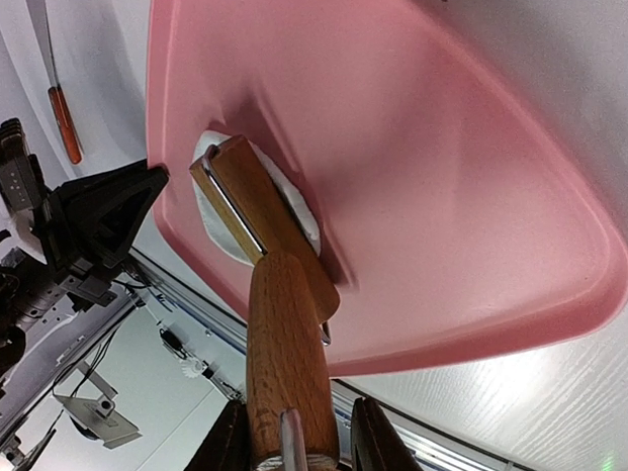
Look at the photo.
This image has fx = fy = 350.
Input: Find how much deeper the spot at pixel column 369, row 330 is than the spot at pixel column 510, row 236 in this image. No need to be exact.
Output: ~10 cm.
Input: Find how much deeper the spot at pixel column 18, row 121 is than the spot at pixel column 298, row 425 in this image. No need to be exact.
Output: ~8 cm.
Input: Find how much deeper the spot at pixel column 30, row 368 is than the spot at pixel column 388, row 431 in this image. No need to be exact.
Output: ~57 cm.
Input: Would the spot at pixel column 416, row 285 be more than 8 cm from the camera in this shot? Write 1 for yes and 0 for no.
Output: 1
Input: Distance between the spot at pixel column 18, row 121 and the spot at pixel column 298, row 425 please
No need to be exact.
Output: ~22 cm.
